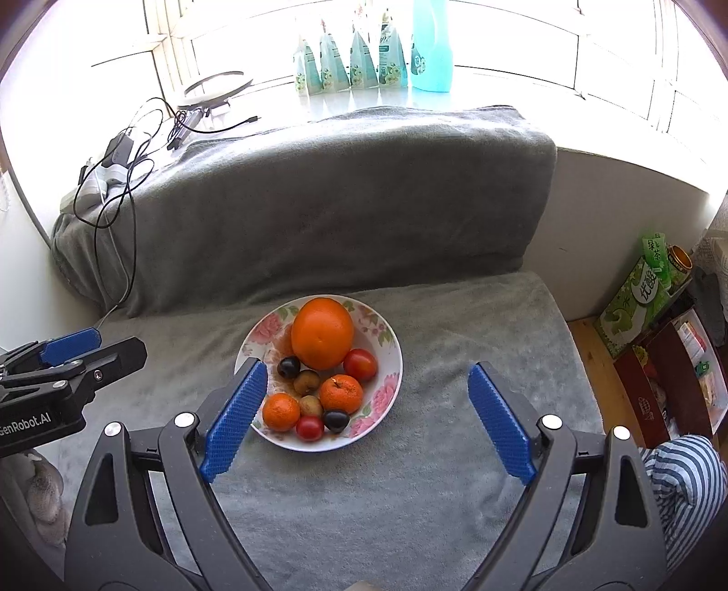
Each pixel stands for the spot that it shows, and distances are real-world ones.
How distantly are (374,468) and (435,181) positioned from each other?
0.986 ft

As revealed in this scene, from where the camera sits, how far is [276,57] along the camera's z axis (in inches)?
28.42

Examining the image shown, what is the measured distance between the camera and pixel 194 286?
0.376 metres

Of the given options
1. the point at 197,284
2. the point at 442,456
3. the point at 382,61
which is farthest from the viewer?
the point at 382,61

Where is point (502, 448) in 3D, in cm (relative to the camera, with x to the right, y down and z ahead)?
(4.6, 5.4, 7.4)

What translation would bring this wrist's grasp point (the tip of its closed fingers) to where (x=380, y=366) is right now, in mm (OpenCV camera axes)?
(14, 46, 152)

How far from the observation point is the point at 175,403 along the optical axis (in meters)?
0.277

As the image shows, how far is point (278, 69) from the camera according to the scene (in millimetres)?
760

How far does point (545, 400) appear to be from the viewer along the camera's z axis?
0.799 feet

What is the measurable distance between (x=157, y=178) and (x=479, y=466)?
0.497 meters

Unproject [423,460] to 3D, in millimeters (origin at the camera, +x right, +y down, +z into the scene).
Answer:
(56, 166, 225)

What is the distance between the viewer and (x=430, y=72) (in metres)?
0.428

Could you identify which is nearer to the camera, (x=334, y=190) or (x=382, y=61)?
(x=334, y=190)

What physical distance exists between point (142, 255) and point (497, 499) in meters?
0.538

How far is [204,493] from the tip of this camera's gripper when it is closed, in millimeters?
95

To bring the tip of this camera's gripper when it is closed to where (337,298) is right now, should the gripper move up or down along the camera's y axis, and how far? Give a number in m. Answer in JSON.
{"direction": "up", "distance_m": 0.023}

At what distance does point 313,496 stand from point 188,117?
0.711 meters

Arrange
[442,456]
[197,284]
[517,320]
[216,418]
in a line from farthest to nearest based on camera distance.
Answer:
[197,284]
[517,320]
[442,456]
[216,418]

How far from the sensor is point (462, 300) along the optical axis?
13.42 inches

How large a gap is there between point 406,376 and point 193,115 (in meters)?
0.661

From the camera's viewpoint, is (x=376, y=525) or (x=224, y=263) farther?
(x=224, y=263)

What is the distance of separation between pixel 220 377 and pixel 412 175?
32.5cm

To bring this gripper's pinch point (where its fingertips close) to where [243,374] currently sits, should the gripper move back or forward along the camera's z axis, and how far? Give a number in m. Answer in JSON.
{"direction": "back", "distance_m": 0.033}

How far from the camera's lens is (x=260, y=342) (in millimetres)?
306

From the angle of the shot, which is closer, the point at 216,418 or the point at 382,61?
the point at 216,418

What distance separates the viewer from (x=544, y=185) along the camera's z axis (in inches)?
10.75

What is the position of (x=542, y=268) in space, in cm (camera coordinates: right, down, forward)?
(30.8, -3.0, 41.8)
